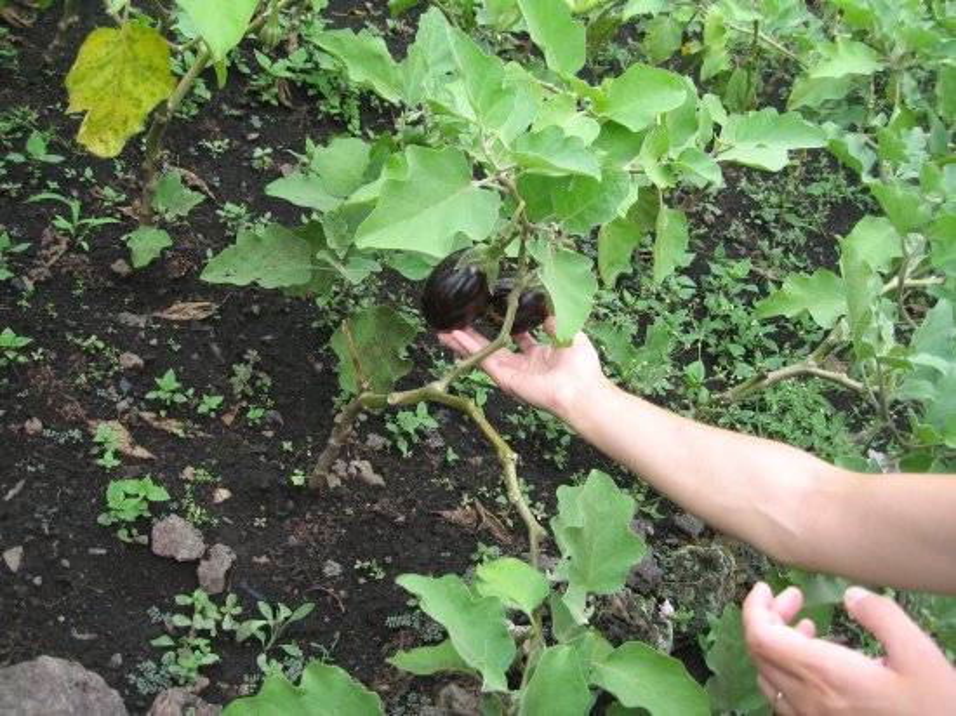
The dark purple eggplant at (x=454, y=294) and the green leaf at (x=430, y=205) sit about 0.7 ft from each other.
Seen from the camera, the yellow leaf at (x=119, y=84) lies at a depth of 5.2 ft.
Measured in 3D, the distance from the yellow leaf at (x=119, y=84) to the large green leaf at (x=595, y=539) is 2.2 ft.
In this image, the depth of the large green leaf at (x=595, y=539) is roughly 4.7 ft.
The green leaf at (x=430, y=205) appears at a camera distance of 4.5 ft.
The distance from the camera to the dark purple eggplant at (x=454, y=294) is 5.2 ft.
